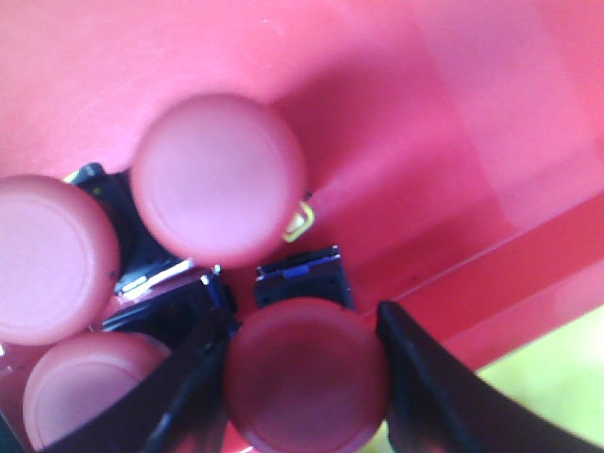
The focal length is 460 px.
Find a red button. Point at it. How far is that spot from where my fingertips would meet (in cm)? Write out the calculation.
Where the fingertips would meet: at (311, 343), depth: about 11.7 cm
Red button: at (307, 382), depth: about 9.5 cm
Forward = object depth - fingertip depth = 9.5 - 11.7 = -2.2 cm
Right of the fingertips: about -0.1 cm
Down from the fingertips: about 0.2 cm
Distance = sqrt(forward^2 + right^2 + down^2) = sqrt((-2.2)^2 + (-0.1)^2 + 0.2^2) = 2.2 cm
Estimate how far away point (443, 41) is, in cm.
17.1
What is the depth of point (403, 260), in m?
0.178
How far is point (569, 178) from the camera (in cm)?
17.4
